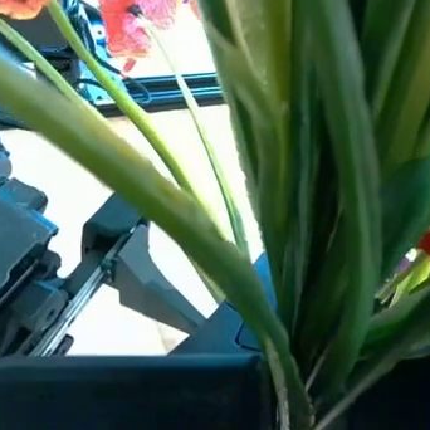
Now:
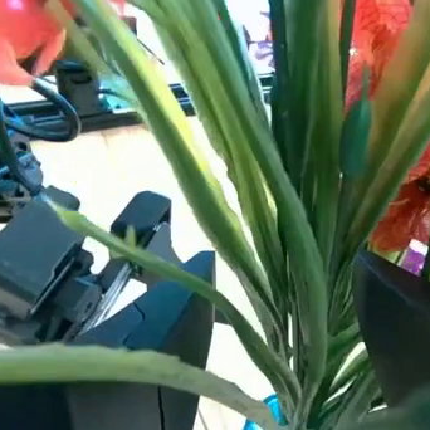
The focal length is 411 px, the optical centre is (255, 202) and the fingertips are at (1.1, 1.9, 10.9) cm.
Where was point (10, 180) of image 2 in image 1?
out of view
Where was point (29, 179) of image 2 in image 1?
out of view
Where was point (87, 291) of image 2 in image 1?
[49, 296]
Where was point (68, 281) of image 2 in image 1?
[30, 285]
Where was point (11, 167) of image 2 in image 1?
out of view
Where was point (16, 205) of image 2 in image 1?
out of view
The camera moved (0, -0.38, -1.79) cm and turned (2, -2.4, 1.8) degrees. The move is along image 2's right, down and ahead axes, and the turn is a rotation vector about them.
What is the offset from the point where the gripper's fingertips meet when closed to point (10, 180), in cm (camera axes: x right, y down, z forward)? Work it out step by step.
Same point in image 1: out of view, so can't triangulate
Estimated depth ≈ 25.9 cm
Right of the camera ≈ -15.6 cm
Down from the camera ≈ -1.4 cm
From the fingertips = (right, down, depth) - fingertips = (-15.6, -1.4, 25.9) - (1.1, 1.9, 10.9) = (-16.7, -3.3, 15.0) cm
Is that point where the fingertips would close? no
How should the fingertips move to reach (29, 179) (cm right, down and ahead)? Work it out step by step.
Same point in image 1: out of view, so can't triangulate
Estimated depth ≈ 27.4 cm
Right of the camera = (x - centre x) · depth / focal length = (29 - 255) · 27.4 / 411 = -15.1 cm
Down from the camera = (y - centre y) · depth / focal length = (179 - 202) · 27.4 / 411 = -1.5 cm
From the fingertips = (right, down, depth) - fingertips = (-15.1, -1.5, 27.4) - (1.1, 1.9, 10.9) = (-16.2, -3.4, 16.5) cm
Is that point where the fingertips would close? no
